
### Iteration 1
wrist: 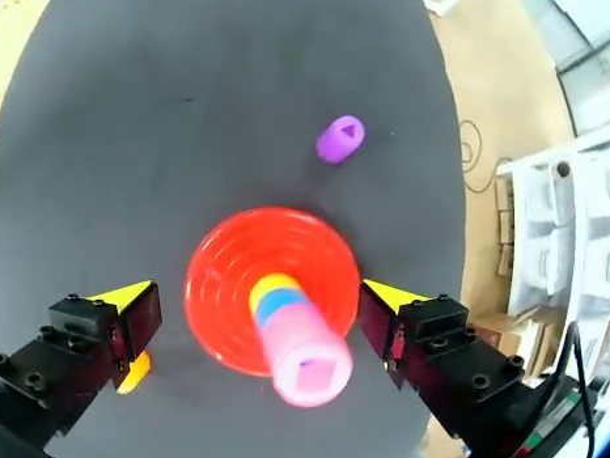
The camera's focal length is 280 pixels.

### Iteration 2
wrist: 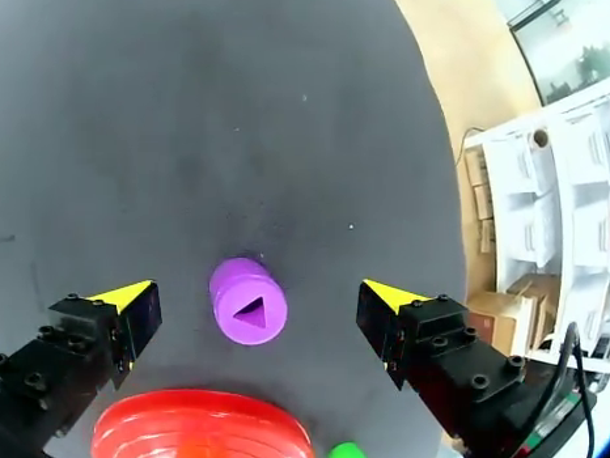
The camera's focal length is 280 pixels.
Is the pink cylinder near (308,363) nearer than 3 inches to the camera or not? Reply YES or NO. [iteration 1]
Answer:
NO

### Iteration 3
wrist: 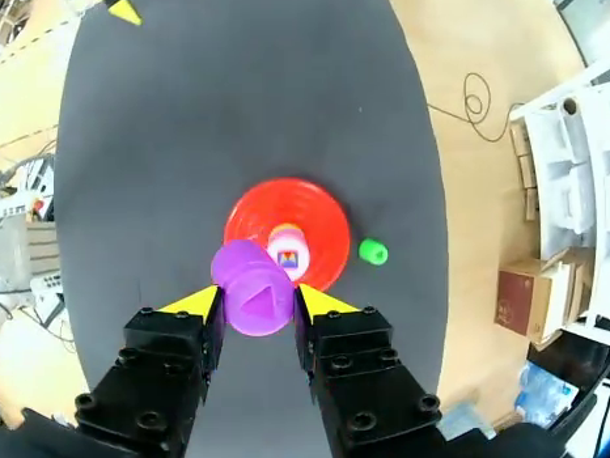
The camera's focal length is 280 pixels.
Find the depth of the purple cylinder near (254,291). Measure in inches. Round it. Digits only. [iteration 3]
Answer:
4

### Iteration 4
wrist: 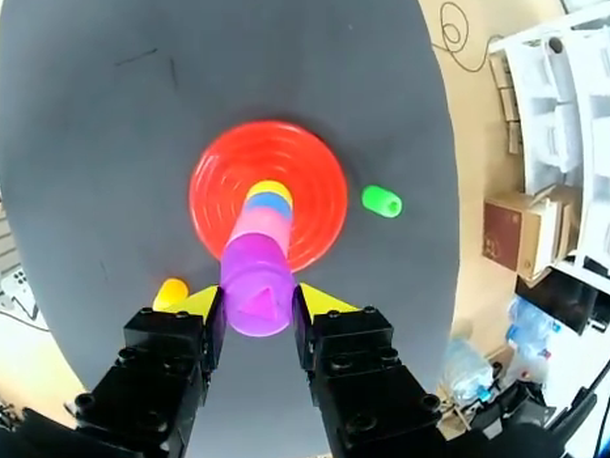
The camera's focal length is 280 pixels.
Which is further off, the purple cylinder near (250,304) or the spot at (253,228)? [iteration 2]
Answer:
spot at (253,228)

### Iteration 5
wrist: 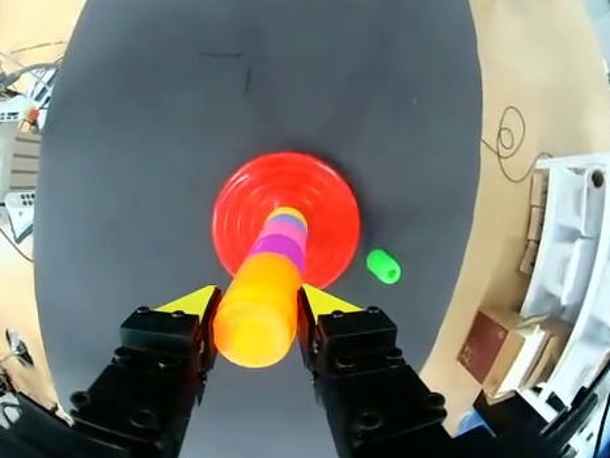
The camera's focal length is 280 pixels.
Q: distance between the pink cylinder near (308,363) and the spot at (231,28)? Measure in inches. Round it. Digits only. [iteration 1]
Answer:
14
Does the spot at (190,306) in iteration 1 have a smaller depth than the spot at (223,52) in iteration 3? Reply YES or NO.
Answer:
YES
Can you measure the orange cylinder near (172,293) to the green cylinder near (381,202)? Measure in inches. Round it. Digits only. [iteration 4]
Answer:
10
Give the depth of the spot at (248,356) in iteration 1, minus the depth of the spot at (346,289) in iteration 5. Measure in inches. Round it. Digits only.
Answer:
-4
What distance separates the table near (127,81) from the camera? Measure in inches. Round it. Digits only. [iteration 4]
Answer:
9
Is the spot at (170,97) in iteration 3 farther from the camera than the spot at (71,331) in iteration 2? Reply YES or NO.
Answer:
YES
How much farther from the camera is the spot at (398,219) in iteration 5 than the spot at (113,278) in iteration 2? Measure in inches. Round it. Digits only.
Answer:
8
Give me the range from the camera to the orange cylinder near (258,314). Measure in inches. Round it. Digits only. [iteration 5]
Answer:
4
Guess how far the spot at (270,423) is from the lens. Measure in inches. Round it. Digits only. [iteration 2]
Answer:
6
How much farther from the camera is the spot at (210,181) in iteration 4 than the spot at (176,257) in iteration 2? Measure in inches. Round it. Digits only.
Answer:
5
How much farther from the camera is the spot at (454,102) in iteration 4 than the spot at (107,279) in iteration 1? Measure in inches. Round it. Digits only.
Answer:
33
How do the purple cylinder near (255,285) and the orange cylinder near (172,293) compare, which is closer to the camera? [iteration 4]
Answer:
purple cylinder
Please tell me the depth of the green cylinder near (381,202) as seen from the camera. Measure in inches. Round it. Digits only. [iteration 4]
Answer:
11
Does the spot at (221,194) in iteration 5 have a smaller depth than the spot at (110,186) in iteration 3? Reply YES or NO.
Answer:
YES
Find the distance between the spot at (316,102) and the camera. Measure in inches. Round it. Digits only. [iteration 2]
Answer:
7
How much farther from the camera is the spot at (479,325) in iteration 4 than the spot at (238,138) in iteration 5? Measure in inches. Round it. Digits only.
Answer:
49
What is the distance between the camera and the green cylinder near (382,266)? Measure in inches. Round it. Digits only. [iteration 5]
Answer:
12
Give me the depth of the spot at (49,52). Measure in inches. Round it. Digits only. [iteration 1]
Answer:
8
